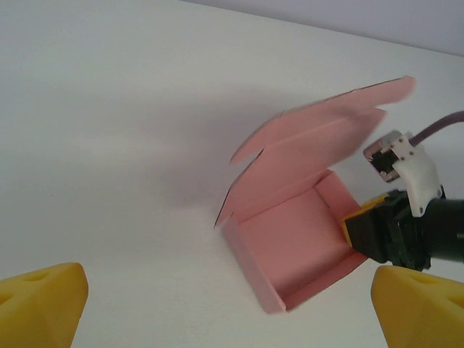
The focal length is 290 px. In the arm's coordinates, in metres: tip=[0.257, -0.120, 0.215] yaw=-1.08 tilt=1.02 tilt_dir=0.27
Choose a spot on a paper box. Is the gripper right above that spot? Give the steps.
Paper box: at (290, 239)
Spot straight below the gripper: (163, 316)
Error right in the picture ≈ 0.136 m
Error up in the picture ≈ 0.085 m
Picture right, in the arm's axes = (cos(yaw), sin(yaw)) = (cos(-1.08), sin(-1.08)) = (0.471, -0.882)
Picture up, in the arm's axes = (-sin(yaw), cos(yaw)) = (0.882, 0.471)
Move = error right × picture right + error up × picture up = 0.136 × (0.471, -0.882) + 0.085 × (0.882, 0.471) = (0.139, -0.080) m
Target = tip + move = (0.257, -0.120) + (0.139, -0.080) = (0.396, -0.200) m
Distance to move = √(0.139² + (-0.080)²) = 0.160 m
Lined up (within 0.02 m)? 0.160 ≥ 0.02, so no
